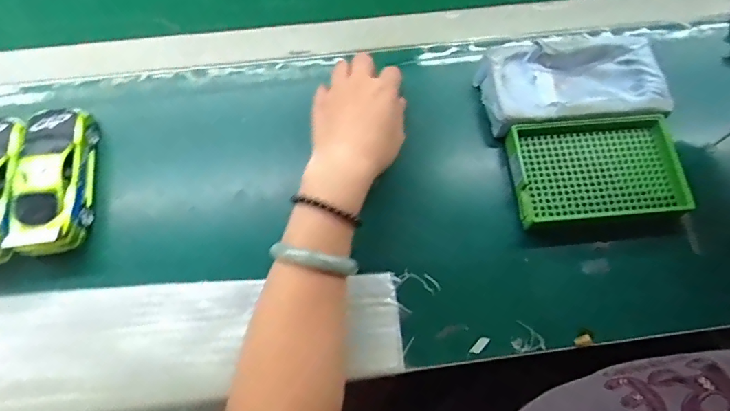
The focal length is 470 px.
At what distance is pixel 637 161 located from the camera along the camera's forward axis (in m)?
0.417

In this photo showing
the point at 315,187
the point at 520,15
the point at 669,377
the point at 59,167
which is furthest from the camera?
the point at 520,15

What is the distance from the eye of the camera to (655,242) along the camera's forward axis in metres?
0.404

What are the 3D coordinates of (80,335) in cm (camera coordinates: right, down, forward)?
(-22.2, 10.1, 36.6)

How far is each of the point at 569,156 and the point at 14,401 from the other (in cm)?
48.5

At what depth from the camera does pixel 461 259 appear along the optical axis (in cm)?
41.8

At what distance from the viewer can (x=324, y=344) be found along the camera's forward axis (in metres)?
0.353

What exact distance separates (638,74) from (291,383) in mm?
404

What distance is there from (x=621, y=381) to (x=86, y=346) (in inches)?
14.76

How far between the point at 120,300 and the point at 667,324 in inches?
17.35

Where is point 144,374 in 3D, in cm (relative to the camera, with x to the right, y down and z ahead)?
(-16.7, 12.9, 35.8)

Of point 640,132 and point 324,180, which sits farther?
point 640,132

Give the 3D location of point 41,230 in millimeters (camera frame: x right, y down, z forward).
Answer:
(-248, 19, 360)

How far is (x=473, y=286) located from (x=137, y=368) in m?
0.276

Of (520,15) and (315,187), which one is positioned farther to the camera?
(520,15)

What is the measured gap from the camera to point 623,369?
282mm

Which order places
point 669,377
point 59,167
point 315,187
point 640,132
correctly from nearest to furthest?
point 669,377 → point 315,187 → point 59,167 → point 640,132

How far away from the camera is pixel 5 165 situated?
15.32 inches

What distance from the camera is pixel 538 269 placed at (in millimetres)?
398

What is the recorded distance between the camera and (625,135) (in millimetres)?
423

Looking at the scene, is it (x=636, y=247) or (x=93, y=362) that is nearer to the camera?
(x=93, y=362)

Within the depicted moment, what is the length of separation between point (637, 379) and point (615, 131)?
0.769 ft

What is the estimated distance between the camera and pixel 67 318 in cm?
37.0
